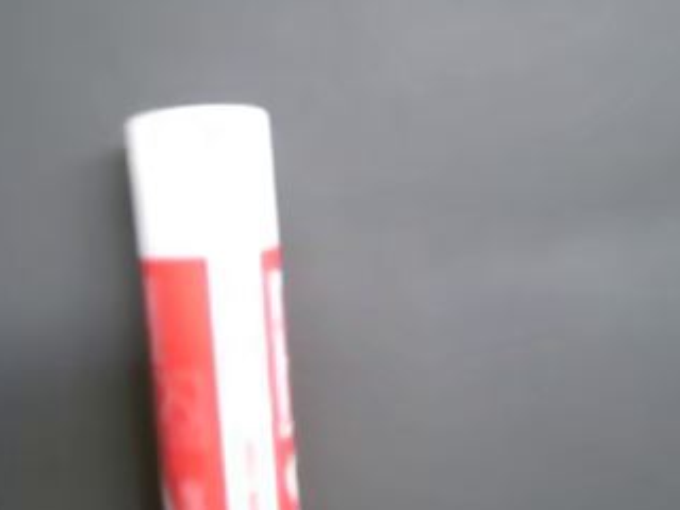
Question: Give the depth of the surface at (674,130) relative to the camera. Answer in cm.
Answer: Somewhere near 10.4 centimetres.

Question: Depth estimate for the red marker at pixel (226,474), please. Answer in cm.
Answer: 8.6 centimetres or so.

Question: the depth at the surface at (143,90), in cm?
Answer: The surface at (143,90) sits about 10.1 centimetres away.

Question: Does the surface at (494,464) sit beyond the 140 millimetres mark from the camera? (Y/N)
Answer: N

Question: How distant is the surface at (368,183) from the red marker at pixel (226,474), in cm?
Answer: Roughly 4.3 centimetres in a straight line.

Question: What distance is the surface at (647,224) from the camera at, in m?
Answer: About 0.104 metres from the camera.

